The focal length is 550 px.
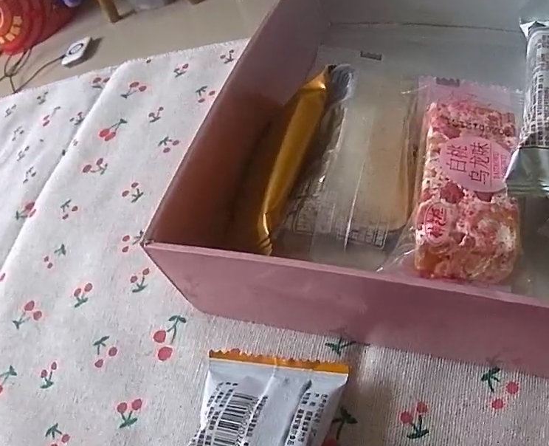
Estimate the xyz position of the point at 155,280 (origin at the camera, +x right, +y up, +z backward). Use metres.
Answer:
(-0.050, -0.023, -0.227)

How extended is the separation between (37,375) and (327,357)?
0.413 feet

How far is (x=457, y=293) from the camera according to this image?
13.6cm

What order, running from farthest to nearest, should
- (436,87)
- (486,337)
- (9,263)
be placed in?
1. (9,263)
2. (436,87)
3. (486,337)

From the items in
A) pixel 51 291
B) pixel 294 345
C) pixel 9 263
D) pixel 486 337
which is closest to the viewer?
pixel 486 337

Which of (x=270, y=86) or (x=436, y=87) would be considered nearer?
(x=436, y=87)

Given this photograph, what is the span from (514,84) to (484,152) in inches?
3.34

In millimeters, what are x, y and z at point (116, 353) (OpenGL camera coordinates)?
(-63, -51, -210)

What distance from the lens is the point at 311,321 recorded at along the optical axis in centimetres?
18.0

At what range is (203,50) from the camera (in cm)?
33.4

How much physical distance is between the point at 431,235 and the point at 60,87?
0.307 metres

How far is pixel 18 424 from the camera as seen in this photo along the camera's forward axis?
0.201 meters

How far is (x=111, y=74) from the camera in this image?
1.174 ft

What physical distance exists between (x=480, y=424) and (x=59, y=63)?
49.02 inches

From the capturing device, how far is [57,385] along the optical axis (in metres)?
0.208

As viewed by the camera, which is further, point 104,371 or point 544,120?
point 104,371

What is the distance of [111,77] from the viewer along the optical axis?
0.354m

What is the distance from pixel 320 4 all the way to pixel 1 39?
1.315 metres

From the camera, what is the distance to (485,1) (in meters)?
0.259

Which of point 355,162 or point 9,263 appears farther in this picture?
point 9,263

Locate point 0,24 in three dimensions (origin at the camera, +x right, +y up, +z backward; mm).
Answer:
(-698, 554, -1265)

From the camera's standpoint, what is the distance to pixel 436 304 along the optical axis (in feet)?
0.475

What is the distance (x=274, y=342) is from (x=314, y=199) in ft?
0.173
